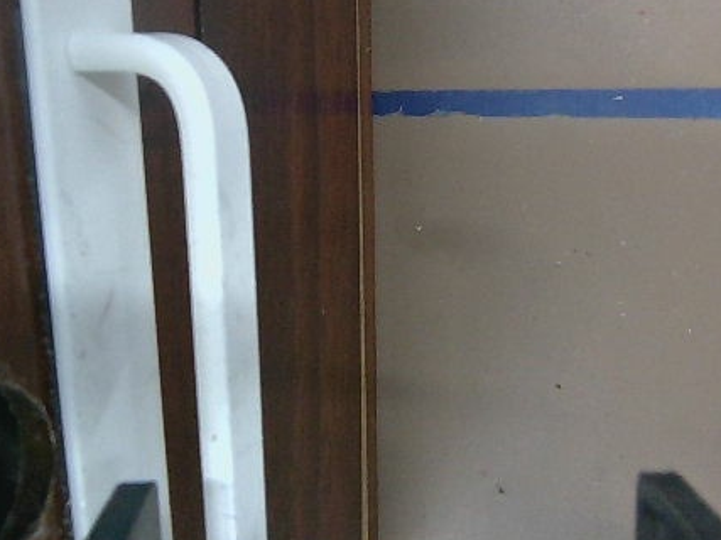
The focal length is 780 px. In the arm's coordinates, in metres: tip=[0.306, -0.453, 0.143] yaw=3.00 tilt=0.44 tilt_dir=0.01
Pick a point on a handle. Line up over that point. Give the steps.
Handle: pixel (85, 51)
Going straight down, the gripper lands at: (531, 310)
Offset right in the picture: about -0.052 m
Offset up in the picture: about 0.091 m
Picture right, in the arm's axes = (cos(yaw), sin(yaw)) = (cos(3.00), sin(3.00)) = (-0.990, 0.141)
Picture up, in the arm's axes = (-sin(yaw), cos(yaw)) = (-0.141, -0.990)
Move = offset right * picture right + offset up * picture up = -0.052 * (-0.990, 0.141) + 0.091 * (-0.141, -0.990) = (0.039, -0.097) m
Target = tip + move = (0.306, -0.453) + (0.039, -0.097) = (0.345, -0.550) m
Distance to move = sqrt(0.039^2 + (-0.097)^2) = 0.105 m
Lined up to begin with (within 0.02 m)? 0.105 >= 0.02, so no
